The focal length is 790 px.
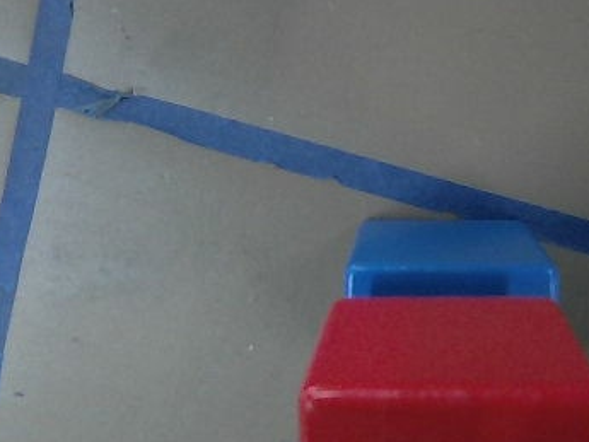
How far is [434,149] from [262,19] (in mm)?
60

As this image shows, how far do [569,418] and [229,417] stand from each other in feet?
0.468

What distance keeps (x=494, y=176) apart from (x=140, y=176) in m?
0.102

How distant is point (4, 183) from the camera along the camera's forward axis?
0.798 ft

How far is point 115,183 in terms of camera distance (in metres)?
0.239

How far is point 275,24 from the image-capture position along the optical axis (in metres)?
0.223

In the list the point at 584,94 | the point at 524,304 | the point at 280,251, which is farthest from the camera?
the point at 280,251

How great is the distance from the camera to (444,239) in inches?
8.06

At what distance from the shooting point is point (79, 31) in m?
0.231

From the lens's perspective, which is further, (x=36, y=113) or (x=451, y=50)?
(x=36, y=113)

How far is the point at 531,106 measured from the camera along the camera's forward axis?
0.217 m

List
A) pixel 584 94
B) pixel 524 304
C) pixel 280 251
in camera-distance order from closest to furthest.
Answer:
pixel 524 304, pixel 584 94, pixel 280 251

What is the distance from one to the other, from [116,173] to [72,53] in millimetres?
36

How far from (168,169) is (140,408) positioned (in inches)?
2.97

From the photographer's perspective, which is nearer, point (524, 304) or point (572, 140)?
point (524, 304)

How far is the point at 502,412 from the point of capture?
12.7 cm

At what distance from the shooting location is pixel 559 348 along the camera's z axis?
0.453 feet

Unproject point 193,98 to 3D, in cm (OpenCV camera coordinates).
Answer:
(-2.8, -3.5, 23.0)

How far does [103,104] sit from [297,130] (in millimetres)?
56

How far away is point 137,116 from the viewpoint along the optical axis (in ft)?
0.767

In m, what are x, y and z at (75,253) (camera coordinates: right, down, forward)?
(-0.064, 0.010, 0.245)

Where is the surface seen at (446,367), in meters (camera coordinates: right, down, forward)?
(0.026, 0.025, 0.135)

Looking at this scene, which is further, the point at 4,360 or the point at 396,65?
the point at 4,360
